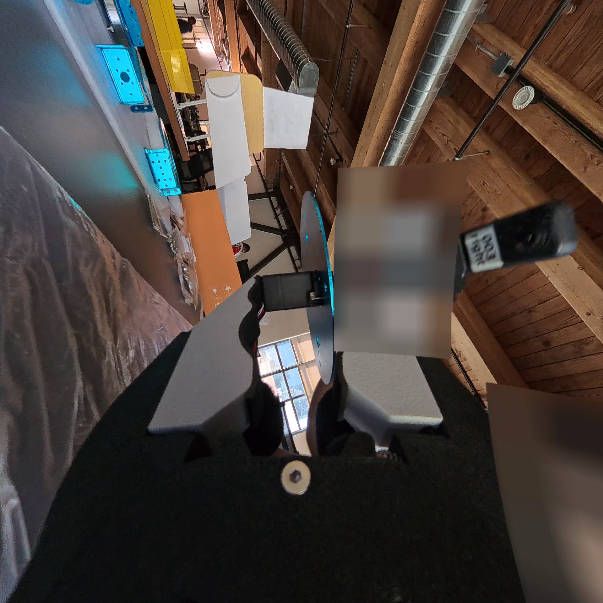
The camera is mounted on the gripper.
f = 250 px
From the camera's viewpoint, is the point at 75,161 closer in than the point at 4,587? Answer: no
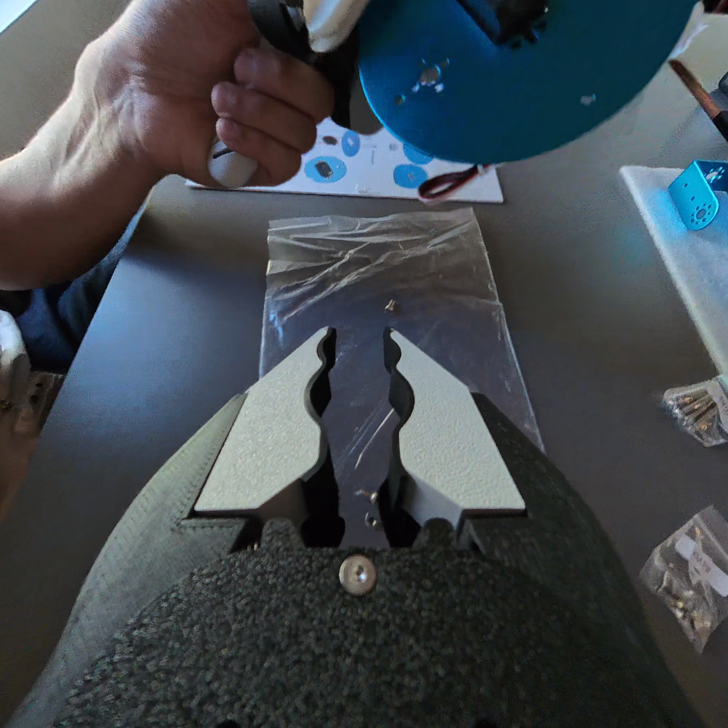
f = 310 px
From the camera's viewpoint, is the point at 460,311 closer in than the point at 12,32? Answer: yes
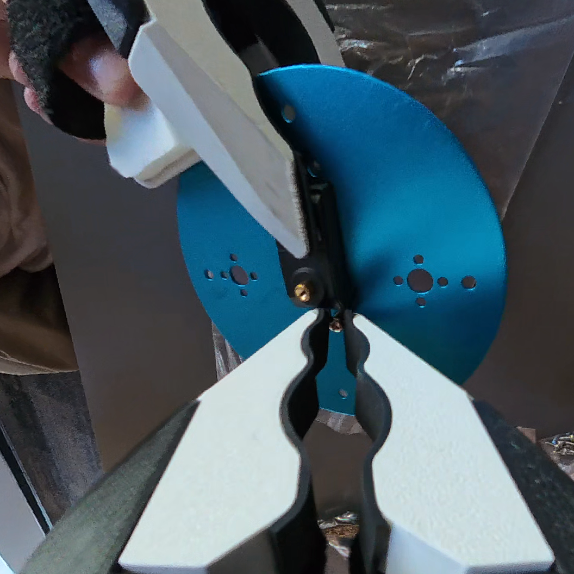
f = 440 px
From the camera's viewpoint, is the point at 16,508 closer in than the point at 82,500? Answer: no
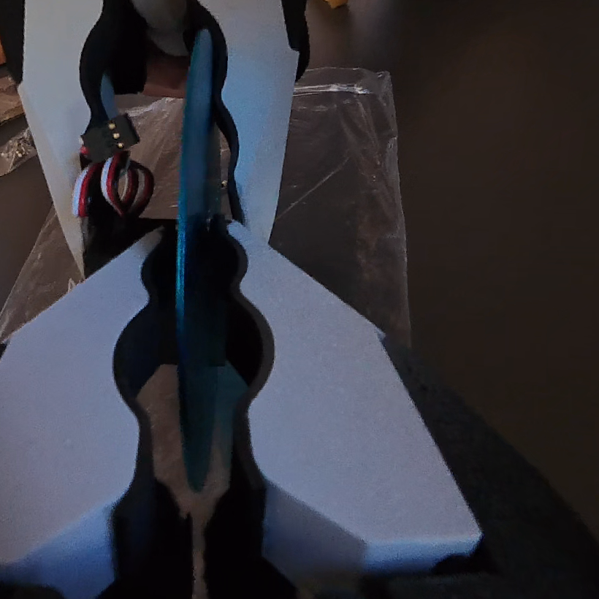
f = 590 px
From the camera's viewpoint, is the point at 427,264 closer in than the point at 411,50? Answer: yes
